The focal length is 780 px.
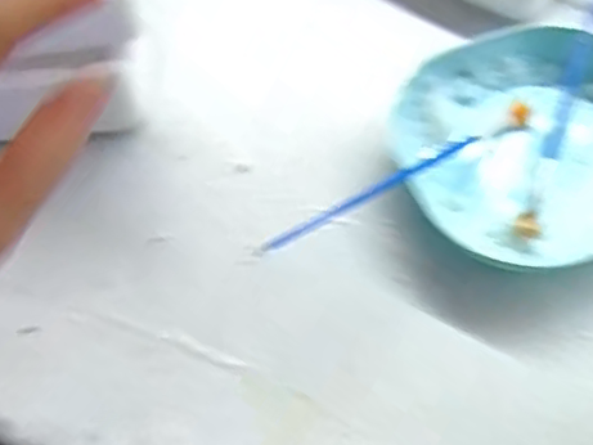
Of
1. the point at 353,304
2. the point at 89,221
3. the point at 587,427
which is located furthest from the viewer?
the point at 89,221

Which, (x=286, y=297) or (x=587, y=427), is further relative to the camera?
(x=286, y=297)

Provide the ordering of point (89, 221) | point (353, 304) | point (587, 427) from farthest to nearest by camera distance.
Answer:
point (89, 221) > point (353, 304) > point (587, 427)

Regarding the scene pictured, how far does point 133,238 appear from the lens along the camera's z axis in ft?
1.21

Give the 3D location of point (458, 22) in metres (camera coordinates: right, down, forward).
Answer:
(0.096, -0.119, 0.461)

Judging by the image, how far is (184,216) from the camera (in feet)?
1.23

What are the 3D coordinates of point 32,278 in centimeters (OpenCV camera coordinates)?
(-12.0, 2.6, 36.4)

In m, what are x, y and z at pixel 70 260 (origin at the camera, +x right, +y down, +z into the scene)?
(-0.104, 0.017, 0.365)

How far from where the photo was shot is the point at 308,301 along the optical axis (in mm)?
346

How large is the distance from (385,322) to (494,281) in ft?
0.17

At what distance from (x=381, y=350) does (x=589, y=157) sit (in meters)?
0.14

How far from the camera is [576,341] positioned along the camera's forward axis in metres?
0.33

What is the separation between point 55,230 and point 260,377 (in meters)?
0.12

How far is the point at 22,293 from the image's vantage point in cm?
36.1

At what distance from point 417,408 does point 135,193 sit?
0.17m

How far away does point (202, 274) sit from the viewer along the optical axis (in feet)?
1.17

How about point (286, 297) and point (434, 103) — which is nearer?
point (286, 297)

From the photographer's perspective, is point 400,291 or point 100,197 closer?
point 400,291

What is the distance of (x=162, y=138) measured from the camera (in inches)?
15.83

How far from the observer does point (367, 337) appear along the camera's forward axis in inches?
13.17

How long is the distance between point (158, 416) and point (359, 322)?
0.301 feet

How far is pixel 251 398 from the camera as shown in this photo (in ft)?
1.06

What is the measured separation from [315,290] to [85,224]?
0.380 feet
